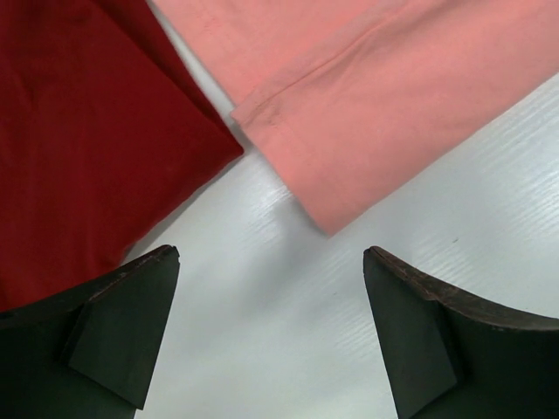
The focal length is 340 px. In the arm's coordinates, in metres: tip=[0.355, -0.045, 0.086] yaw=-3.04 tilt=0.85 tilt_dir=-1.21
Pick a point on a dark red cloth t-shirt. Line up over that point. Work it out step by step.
Dark red cloth t-shirt: pixel (111, 135)
Going straight down, the gripper lands at: (305, 231)
Offset right in the picture ≈ -0.115 m
Offset up in the picture ≈ 0.061 m
Picture right, in the arm's axes = (cos(yaw), sin(yaw)) = (cos(-3.04), sin(-3.04)) = (-0.995, -0.101)
Picture up, in the arm's axes = (-sin(yaw), cos(yaw)) = (0.101, -0.995)
Move = offset right × picture right + offset up × picture up = -0.115 × (-0.995, -0.101) + 0.061 × (0.101, -0.995) = (0.121, -0.049) m
New position = tip + move = (0.355, -0.045) + (0.121, -0.049) = (0.476, -0.094) m
Distance to move = √(0.121² + (-0.049)²) = 0.131 m
Lined up already (within 0.02 m)? 0.131 ≥ 0.02, so no
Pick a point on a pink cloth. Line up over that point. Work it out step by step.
Pink cloth: pixel (354, 92)
Going straight down, the gripper lands at: (305, 231)
Offset right in the picture ≈ 0.032 m
Offset up in the picture ≈ 0.082 m
Picture right, in the arm's axes = (cos(yaw), sin(yaw)) = (cos(-3.04), sin(-3.04)) = (-0.995, -0.101)
Picture up, in the arm's axes = (-sin(yaw), cos(yaw)) = (0.101, -0.995)
Move = offset right × picture right + offset up × picture up = 0.032 × (-0.995, -0.101) + 0.082 × (0.101, -0.995) = (-0.024, -0.085) m
New position = tip + move = (0.355, -0.045) + (-0.024, -0.085) = (0.331, -0.130) m
Distance to move = √((-0.024)² + (-0.085)²) = 0.088 m
Lined up already (within 0.02 m)? 0.088 ≥ 0.02, so no
